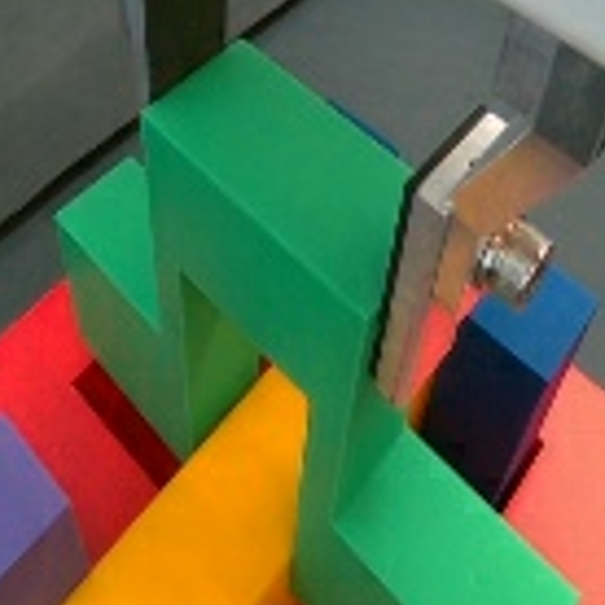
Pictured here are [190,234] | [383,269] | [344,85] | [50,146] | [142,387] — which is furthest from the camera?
[344,85]

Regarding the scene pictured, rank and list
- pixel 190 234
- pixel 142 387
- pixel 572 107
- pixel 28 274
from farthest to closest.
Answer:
pixel 28 274 > pixel 142 387 > pixel 190 234 > pixel 572 107

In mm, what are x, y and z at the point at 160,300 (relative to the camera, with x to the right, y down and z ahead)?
(-39, 0, 183)

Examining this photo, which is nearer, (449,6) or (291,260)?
(291,260)

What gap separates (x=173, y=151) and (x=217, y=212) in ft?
0.046

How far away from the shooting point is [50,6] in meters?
0.365

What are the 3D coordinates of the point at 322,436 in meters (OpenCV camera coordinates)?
(0.004, 0.022, 0.152)

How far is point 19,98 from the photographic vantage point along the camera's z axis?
1.158 feet

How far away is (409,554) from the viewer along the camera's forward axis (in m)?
0.166

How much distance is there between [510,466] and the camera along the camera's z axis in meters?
0.208

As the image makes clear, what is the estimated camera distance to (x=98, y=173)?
38.0 centimetres

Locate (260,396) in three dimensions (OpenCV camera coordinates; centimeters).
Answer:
(-1.3, 2.2, 21.1)

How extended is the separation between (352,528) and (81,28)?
0.290m

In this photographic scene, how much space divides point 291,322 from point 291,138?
0.031 metres

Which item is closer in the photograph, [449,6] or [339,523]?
[339,523]

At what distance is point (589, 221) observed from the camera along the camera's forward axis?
385 millimetres

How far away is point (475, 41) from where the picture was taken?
465 mm

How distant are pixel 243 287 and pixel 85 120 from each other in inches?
10.21

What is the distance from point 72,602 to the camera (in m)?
0.171

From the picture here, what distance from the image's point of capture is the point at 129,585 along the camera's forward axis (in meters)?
0.175

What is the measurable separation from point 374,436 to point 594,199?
27.9 centimetres

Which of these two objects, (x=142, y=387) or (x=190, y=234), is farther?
(x=142, y=387)

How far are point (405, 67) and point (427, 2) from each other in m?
0.063
